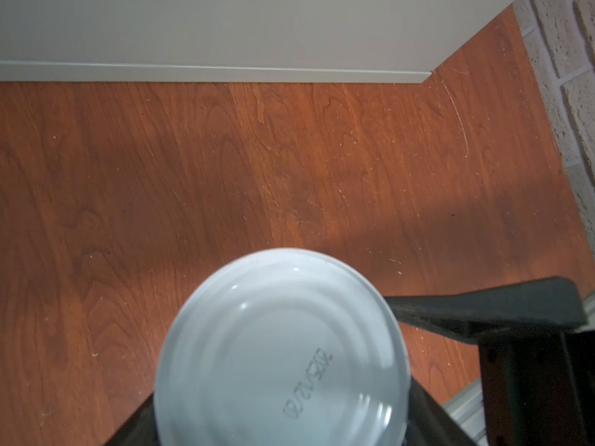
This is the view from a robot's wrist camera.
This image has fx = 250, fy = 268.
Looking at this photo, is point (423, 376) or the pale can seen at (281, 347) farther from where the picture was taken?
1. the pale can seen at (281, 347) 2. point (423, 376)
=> 2.
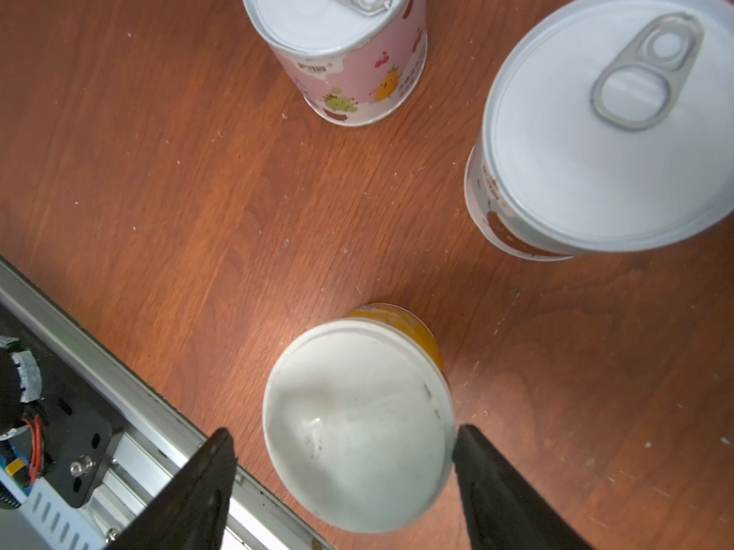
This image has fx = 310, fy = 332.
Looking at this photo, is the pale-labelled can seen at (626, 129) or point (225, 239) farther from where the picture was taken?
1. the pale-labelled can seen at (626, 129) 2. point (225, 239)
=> 2.
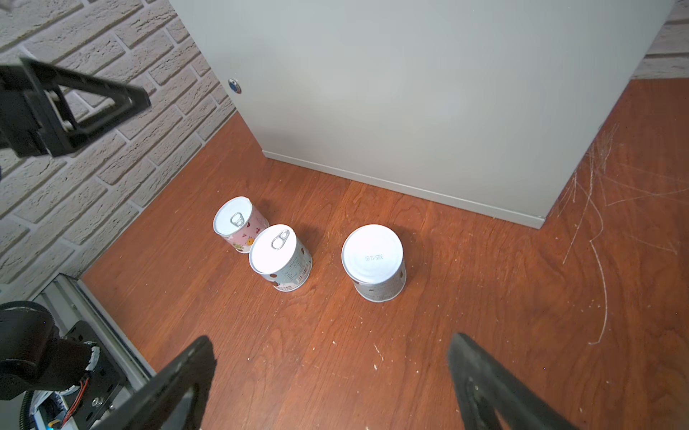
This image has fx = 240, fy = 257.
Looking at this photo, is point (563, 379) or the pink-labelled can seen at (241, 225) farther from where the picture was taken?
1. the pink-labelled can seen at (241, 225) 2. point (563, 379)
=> 1.
